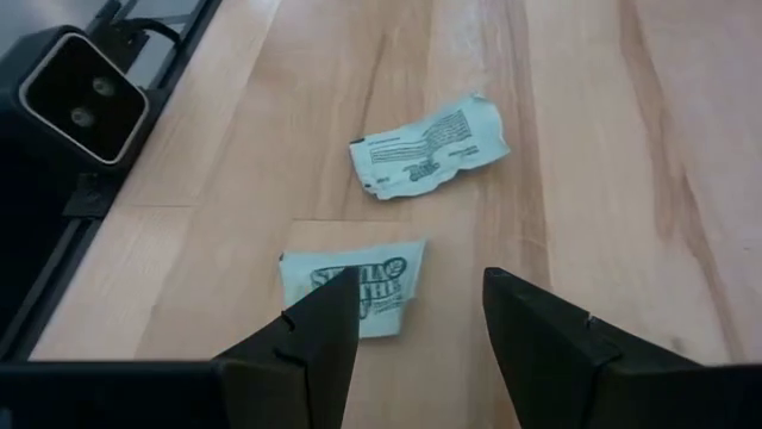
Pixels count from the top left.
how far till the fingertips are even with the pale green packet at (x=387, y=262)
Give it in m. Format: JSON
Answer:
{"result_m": 0.023}
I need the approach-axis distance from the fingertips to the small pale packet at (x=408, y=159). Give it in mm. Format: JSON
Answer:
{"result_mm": 55}
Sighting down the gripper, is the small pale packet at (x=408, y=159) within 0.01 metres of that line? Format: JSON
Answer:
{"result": false}
